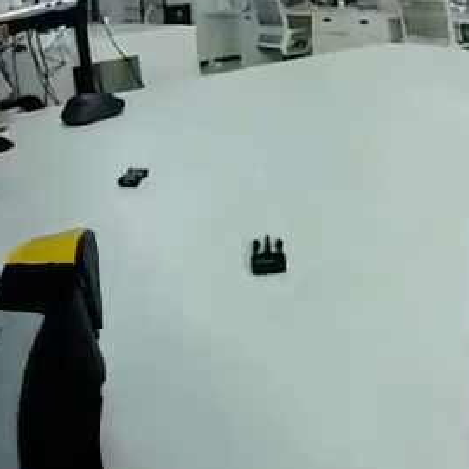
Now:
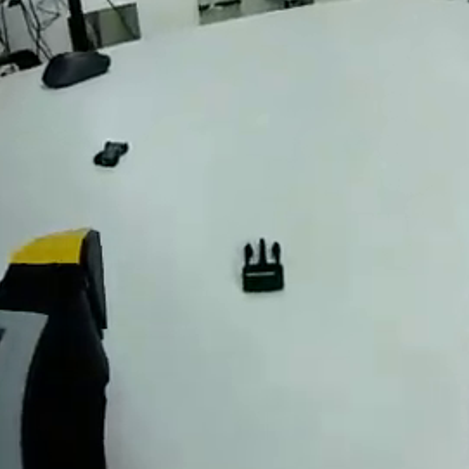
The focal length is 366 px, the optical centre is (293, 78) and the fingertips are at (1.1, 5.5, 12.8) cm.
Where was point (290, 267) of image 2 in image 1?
[293, 260]
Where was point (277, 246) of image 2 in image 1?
[280, 241]
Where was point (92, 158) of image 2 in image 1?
[116, 180]
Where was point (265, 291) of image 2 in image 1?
[270, 273]
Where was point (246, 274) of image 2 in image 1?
[254, 262]
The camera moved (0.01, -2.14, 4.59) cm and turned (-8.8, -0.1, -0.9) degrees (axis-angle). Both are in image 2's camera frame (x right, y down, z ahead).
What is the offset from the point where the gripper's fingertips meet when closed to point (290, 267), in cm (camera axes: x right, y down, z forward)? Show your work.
Match in image 1: (293, 260)
Lens distortion: noticeable, but triangulation still works here
Corrected for the turn = (293, 260) rotated by (8.8, 0.1, 0.9) degrees = (291, 194)
Parallax in y = 194 - 267 = -73 px
Pixels from centre = 194 - 78 = 116 px
Depth = (focal length · move down - pixels from centre · move ahead) / parallax = (366 · (-2.14) - 116 · 4.59) / (-73) = (-783.24 - 532.44) / (-73) = -1315.68 / (-73) = 18.0 cm
Right of the camera ≈ -0.1 cm
Down from the camera ≈ 10.2 cm
From the fingertips = (right, down, depth) - fingertips = (-0.1, 10.2, 18.0) - (1.1, 5.5, 12.8) = (-1.2, 4.7, 5.2) cm
Between the fingers? no
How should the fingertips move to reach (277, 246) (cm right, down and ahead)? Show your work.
Match in image 1: (280, 241)
Lens distortion: noticeable, but triangulation still works here
Corrected for the turn = (280, 241) rotated by (8.8, 0.1, 0.9) degrees = (279, 177)
Parallax in y = 177 - 246 = -69 px
Pixels from centre = 177 - 78 = 99 px
Depth = (focal length · move down - pixels from centre · move ahead) / parallax = (366 · (-2.14) - 99 · 4.59) / (-69) = (-783.24 - 454.41) / (-69) = -1237.65 / (-69) = 17.9 cm
Right of the camera ≈ -0.8 cm
Down from the camera ≈ 8.9 cm
From the fingertips = (right, down, depth) - fingertips = (-0.8, 8.9, 17.9) - (1.1, 5.5, 12.8) = (-1.9, 3.4, 5.1) cm
Between the fingers? no
